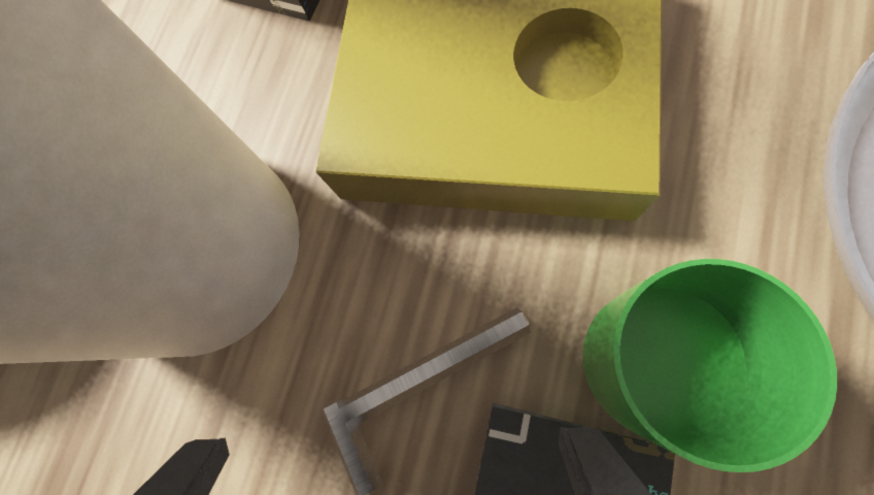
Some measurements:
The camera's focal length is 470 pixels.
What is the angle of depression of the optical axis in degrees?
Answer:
74
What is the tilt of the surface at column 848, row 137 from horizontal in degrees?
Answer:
28
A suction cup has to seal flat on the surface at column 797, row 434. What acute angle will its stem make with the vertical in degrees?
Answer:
90
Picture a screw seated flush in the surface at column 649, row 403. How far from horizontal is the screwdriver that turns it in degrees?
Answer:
90
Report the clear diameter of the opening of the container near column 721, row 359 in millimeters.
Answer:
39
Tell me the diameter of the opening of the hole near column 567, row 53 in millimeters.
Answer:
30
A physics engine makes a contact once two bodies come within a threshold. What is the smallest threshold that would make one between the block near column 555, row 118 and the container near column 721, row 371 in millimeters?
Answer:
20
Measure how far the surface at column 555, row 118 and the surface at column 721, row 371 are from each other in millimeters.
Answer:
80
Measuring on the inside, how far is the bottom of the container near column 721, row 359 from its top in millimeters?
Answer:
31
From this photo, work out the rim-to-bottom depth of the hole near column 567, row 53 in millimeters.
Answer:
10
